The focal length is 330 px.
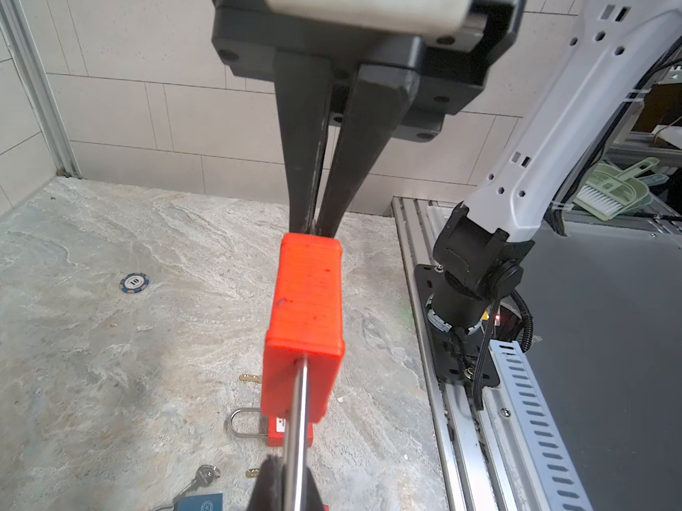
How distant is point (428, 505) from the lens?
1.038 ft

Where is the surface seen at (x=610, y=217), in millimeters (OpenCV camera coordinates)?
(519, -65, 785)

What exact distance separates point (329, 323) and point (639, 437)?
19.26 inches

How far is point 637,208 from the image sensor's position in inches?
32.92

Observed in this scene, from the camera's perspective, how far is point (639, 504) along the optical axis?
0.361m

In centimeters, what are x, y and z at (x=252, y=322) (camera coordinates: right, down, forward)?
(-12.3, 8.6, 43.6)

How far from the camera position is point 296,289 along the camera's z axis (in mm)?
97

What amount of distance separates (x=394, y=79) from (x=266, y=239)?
486 millimetres

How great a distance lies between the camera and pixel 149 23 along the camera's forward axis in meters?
0.553

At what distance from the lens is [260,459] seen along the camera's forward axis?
1.015ft

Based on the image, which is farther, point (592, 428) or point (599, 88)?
point (592, 428)

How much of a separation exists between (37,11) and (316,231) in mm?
762

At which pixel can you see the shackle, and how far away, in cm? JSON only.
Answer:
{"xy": [299, 416], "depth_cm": 7.6}

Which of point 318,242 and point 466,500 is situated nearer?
point 318,242

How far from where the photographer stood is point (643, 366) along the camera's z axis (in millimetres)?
501

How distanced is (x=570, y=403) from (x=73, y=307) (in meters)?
0.637

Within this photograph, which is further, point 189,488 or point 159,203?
point 159,203

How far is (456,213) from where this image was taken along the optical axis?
0.404m
